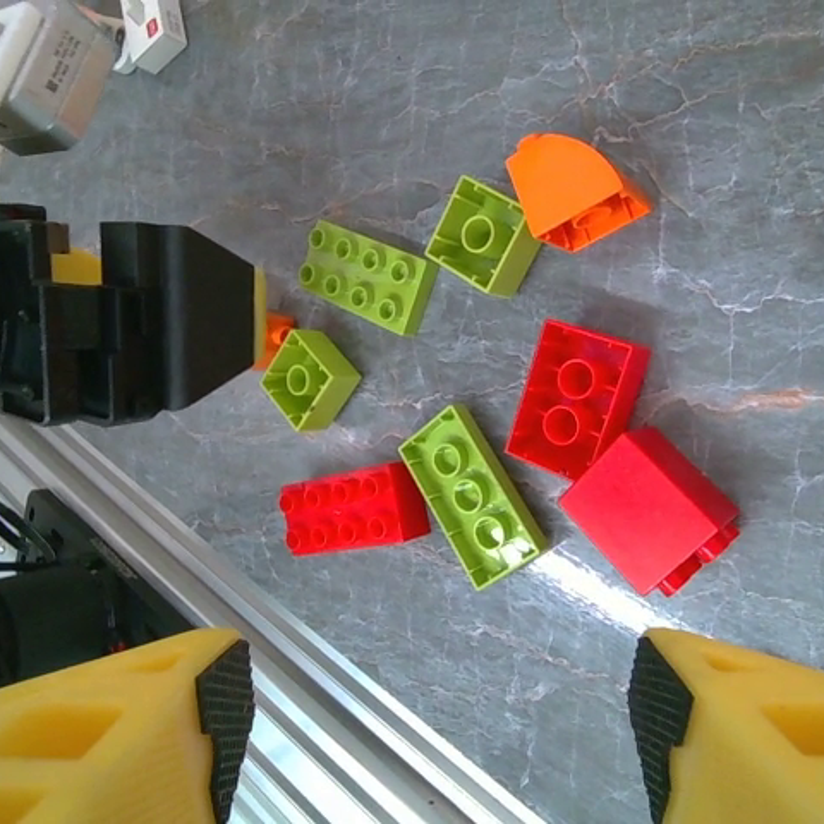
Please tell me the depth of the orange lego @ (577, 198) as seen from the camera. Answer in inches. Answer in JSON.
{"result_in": 8.1}
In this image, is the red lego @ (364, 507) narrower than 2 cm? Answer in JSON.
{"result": false}
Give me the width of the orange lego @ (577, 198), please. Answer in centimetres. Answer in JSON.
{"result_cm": 3.0}
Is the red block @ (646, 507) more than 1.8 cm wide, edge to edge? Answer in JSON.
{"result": true}
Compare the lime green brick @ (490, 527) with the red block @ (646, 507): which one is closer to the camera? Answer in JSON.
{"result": "red block"}
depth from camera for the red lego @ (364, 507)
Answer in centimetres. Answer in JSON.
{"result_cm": 27.3}
